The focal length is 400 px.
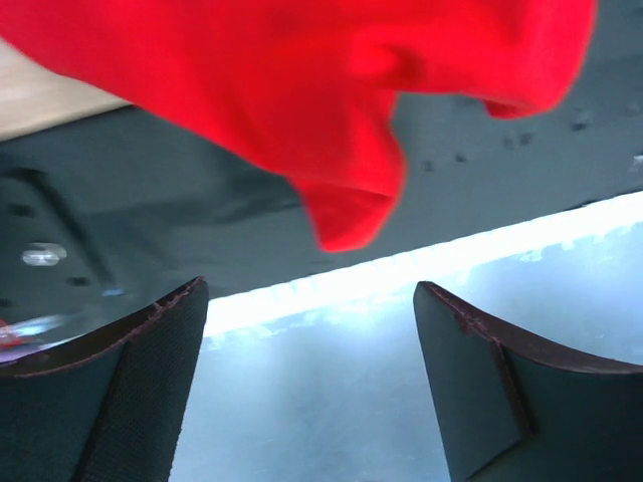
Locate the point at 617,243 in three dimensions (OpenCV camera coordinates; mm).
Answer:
(171, 0, 226)

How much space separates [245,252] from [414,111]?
101 millimetres

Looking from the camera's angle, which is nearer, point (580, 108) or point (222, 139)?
point (222, 139)

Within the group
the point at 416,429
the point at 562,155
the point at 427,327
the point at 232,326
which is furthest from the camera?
the point at 416,429

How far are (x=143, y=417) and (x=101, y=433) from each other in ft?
0.062

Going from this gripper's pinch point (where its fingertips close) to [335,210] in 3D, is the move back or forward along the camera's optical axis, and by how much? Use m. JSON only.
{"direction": "forward", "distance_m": 0.024}

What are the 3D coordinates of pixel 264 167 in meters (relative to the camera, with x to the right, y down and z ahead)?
(-0.023, -0.030, 0.156)

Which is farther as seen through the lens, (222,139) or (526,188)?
(526,188)

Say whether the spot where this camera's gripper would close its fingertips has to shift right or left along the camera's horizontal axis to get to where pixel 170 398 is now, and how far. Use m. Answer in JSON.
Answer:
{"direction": "left", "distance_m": 0.040}

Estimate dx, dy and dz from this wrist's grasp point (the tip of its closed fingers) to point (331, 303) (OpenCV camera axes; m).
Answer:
(0.008, 0.016, 0.071)

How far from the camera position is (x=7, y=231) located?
0.170m

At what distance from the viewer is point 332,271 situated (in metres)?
0.208

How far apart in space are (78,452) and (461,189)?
17.6 cm

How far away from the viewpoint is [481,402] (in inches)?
3.64

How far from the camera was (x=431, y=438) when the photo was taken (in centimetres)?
32.0

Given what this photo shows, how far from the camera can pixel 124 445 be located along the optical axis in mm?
85

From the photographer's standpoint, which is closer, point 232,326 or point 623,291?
point 232,326

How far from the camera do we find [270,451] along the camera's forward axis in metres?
0.298

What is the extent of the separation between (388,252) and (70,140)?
0.151 m

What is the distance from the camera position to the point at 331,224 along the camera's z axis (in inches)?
6.94

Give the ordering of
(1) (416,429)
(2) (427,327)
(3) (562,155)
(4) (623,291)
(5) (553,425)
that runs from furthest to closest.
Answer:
(1) (416,429)
(4) (623,291)
(3) (562,155)
(2) (427,327)
(5) (553,425)

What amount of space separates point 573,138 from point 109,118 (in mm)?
203

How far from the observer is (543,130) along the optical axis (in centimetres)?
17.9

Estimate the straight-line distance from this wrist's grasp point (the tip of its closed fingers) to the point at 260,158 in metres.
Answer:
0.056

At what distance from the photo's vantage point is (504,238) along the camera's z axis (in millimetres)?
211

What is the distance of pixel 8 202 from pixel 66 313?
62mm

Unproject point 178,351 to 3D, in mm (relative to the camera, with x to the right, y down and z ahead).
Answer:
(-44, 33, 119)
